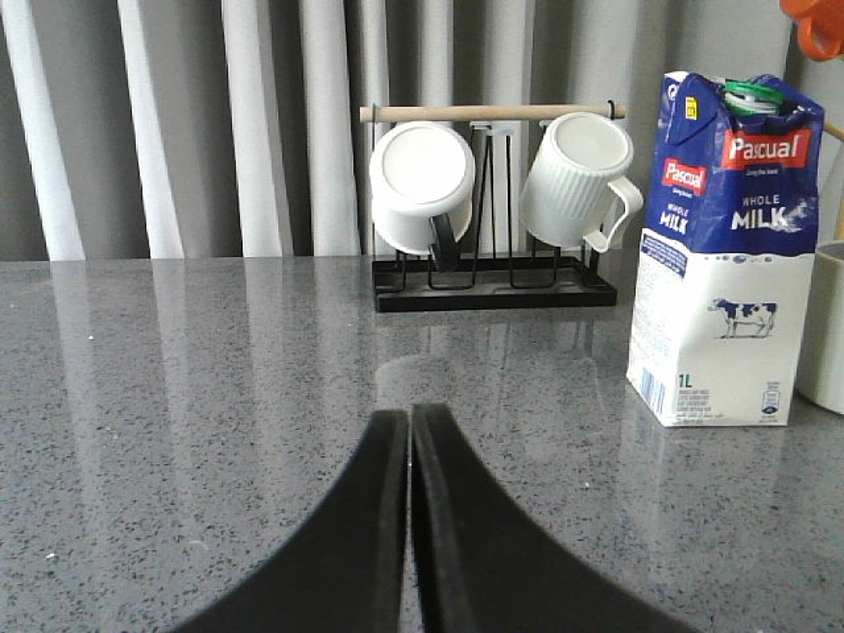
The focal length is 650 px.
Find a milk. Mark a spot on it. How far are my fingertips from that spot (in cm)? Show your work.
Where the fingertips would meet: pixel (419, 474), depth ≈ 11.6 cm
Milk: pixel (723, 251), depth ≈ 34.6 cm
Forward = object depth − fingertip depth = 34.6 − 11.6 = 23.0 cm
Right of the fingertips ≈ 16.0 cm
Down from the fingertips ≈ -5.4 cm
Distance = √(forward² + right² + down²) = √(23.0² + 16.0² + (-5.4)²) = 28.5 cm
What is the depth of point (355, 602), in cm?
6.0
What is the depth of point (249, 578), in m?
0.067
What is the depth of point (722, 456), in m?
0.360
